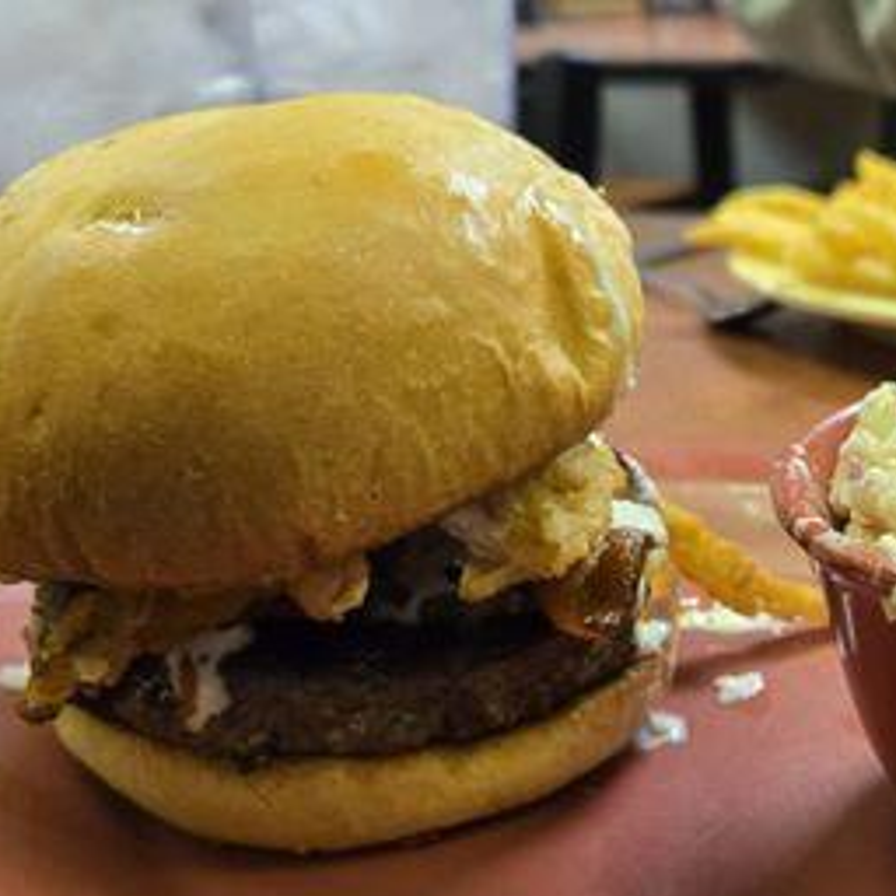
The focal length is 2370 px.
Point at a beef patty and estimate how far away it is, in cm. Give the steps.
Location: (393, 673)
Edges: (78, 701), (631, 631)
Size in pixels = sqrt((631 - 78)^2 + (701 - 631)^2) = 557 px
Physical size: about 9.0 cm
Depth = focal length * physical size / size in pixels = 2370 * 9.0 / 557 = 38.3 cm
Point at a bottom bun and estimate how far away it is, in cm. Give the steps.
Location: (365, 778)
Edges: (92, 771), (631, 736)
Size in pixels = sqrt((631 - 92)^2 + (771 - 736)^2) = 540 px
Physical size: about 8.7 cm
Depth = focal length * physical size / size in pixels = 2370 * 8.7 / 540 = 38.2 cm
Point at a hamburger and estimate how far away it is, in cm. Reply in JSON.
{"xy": [295, 467], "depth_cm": 34.8}
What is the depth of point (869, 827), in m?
0.385
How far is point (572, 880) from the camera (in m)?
0.373
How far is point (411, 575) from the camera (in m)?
0.389
